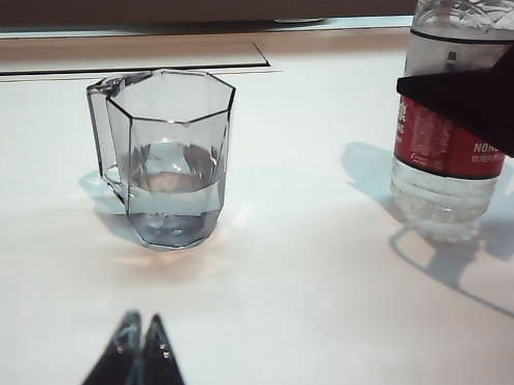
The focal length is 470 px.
> Which way is the bottle, left or right of the gripper jaws?
A) right
B) left
A) right
> Along the gripper's forward direction, how far do the fingertips have left to the bottle?
A) 204 mm
B) 290 mm
A) 204 mm
